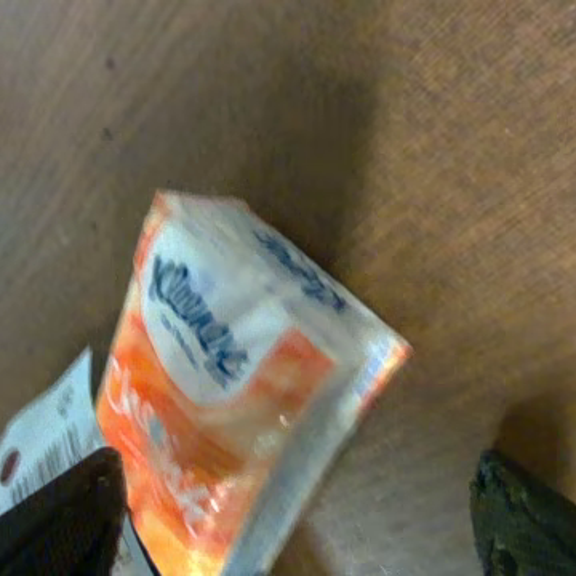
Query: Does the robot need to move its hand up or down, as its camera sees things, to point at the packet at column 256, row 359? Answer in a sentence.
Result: Per the wrist feed, pointing the jaws at the packet at column 256, row 359 needs a move up.
